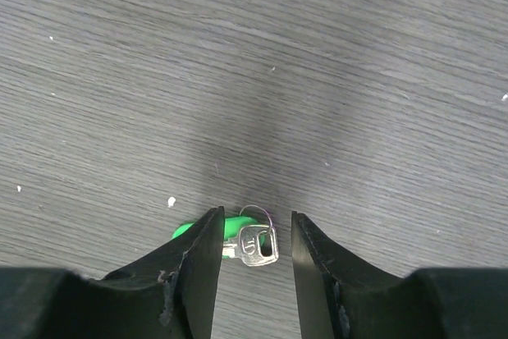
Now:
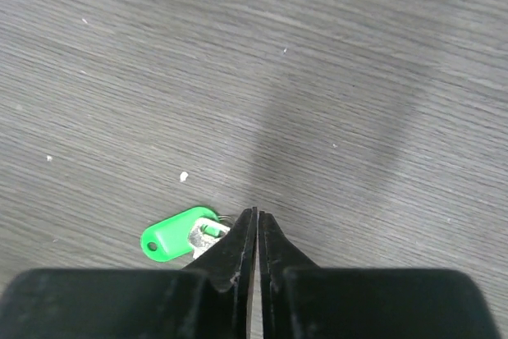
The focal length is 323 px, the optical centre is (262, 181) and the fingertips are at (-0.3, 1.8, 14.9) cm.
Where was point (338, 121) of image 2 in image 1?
[330, 140]
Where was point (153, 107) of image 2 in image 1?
[135, 130]
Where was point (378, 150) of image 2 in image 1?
[370, 167]
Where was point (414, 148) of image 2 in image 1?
[404, 164]
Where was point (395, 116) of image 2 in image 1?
[385, 134]
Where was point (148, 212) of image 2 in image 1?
[135, 240]
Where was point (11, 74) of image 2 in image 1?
out of view
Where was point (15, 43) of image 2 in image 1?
out of view
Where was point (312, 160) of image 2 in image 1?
[304, 180]
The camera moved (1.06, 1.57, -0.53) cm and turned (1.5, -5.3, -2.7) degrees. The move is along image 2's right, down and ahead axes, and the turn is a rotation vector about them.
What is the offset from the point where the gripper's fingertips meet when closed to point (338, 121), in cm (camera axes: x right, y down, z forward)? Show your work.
Match in image 1: (330, 140)
Lens distortion: small
Corrected for the turn = (330, 140) rotated by (-1.5, 5.3, 2.7) degrees = (363, 152)
Shift in y = 152 - 121 = 31 px
Pixels from centre = 152 - 181 = -29 px
Depth = (focal length * move down - pixels from centre * move ahead) / shift = (323 * 1.57 - (-29) * (-0.53)) / 31 = (507.11 - 15.37) / 31 = 491.74 / 31 = 15.9 cm
Right of the camera = (x - centre x) * depth / focal length = (338 - 262) * 15.9 / 323 = 3.7 cm
Down from the camera = (y - centre y) * depth / focal length = (121 - 181) * 15.9 / 323 = -3.0 cm
From the fingertips = (right, down, depth) - fingertips = (3.7, -3.0, 15.9) - (-0.3, 1.8, 14.9) = (4.0, -4.8, 1.0) cm
Between the fingers? no
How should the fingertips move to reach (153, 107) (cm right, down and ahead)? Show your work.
Match in image 1: (135, 130)
Lens distortion: small
Corrected for the turn = (135, 130) rotated by (-1.5, 5.3, 2.7) degrees = (171, 135)
Shift in y = 135 - 107 = 28 px
Pixels from centre = 135 - 181 = -46 px
Depth = (focal length * move down - pixels from centre * move ahead) / shift = (323 * 1.57 - (-46) * (-0.53)) / 28 = (507.11 - 24.38) / 28 = 482.73 / 28 = 17.2 cm
Right of the camera = (x - centre x) * depth / focal length = (153 - 262) * 17.2 / 323 = -5.8 cm
Down from the camera = (y - centre y) * depth / focal length = (107 - 181) * 17.2 / 323 = -3.9 cm
From the fingertips = (right, down, depth) - fingertips = (-5.8, -3.9, 17.2) - (-0.3, 1.8, 14.9) = (-5.5, -5.7, 2.3) cm
Between the fingers? no
